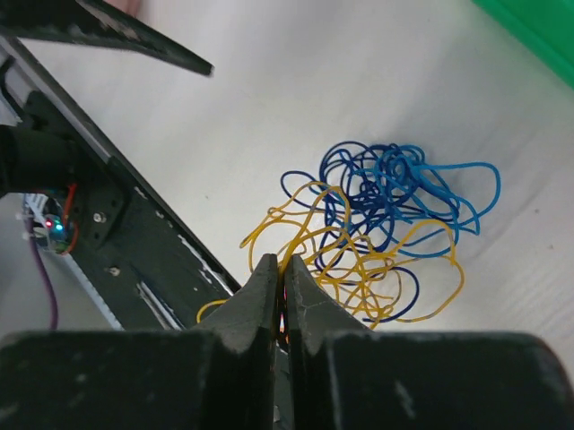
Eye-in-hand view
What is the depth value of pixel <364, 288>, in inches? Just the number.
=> 10.0
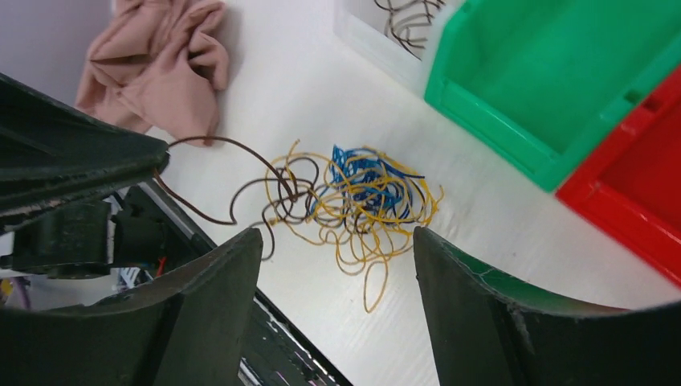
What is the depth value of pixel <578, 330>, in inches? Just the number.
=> 1.8
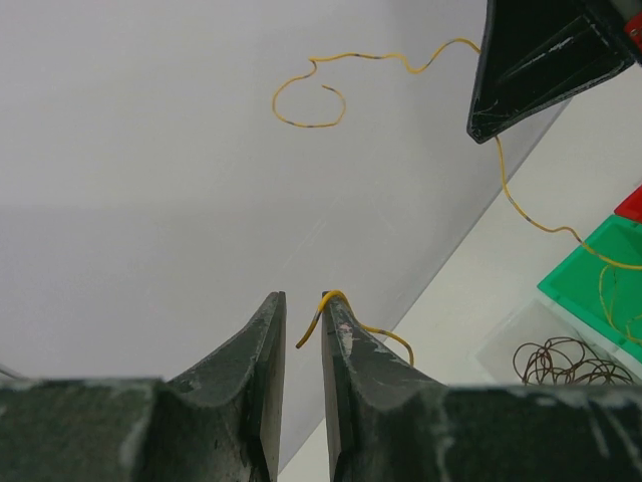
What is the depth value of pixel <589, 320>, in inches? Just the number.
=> 17.7
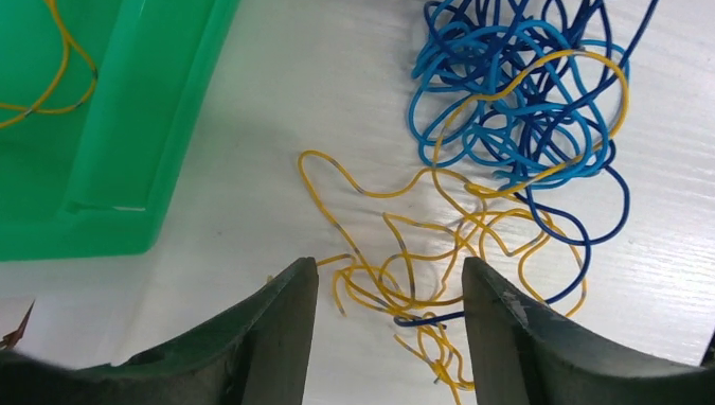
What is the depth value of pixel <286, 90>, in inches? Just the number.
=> 6.6
